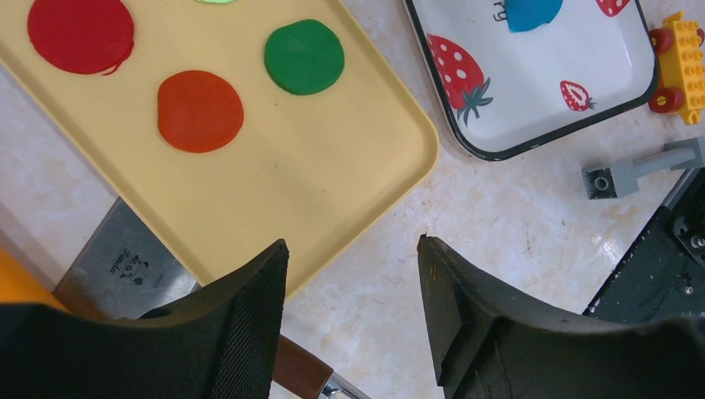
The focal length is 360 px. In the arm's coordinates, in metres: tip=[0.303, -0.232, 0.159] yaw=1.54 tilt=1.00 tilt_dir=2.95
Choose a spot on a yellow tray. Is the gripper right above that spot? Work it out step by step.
Yellow tray: at (331, 151)
Where the gripper would land: (314, 242)
Error right in the picture ≈ 0.012 m
Error up in the picture ≈ 0.073 m
Picture right, in the arm's axes = (cos(yaw), sin(yaw)) = (cos(1.54), sin(1.54)) = (0.031, 1.000)
Picture up, in the arm's axes = (-sin(yaw), cos(yaw)) = (-1.000, 0.031)
Move = error right * picture right + error up * picture up = 0.012 * (0.031, 1.000) + 0.073 * (-1.000, 0.031) = (-0.073, 0.014) m
Goal = tip + move = (0.303, -0.232) + (-0.073, 0.014) = (0.230, -0.218) m
Distance to move = sqrt((-0.073)^2 + 0.014^2) = 0.074 m
Lined up (within 0.02 m)? 0.074 >= 0.02, so no
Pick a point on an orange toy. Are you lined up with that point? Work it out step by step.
Orange toy: at (677, 39)
Where the gripper would land: (314, 242)
Error right in the picture ≈ 0.376 m
Error up in the picture ≈ 0.215 m
Picture right, in the arm's axes = (cos(yaw), sin(yaw)) = (cos(1.54), sin(1.54)) = (0.031, 1.000)
Picture up, in the arm's axes = (-sin(yaw), cos(yaw)) = (-1.000, 0.031)
Move = error right * picture right + error up * picture up = 0.376 * (0.031, 1.000) + 0.215 * (-1.000, 0.031) = (-0.203, 0.383) m
Goal = tip + move = (0.303, -0.232) + (-0.203, 0.383) = (0.100, 0.151) m
Distance to move = sqrt((-0.203)^2 + 0.383^2) = 0.433 m
Lined up (within 0.02 m)? 0.433 >= 0.02, so no
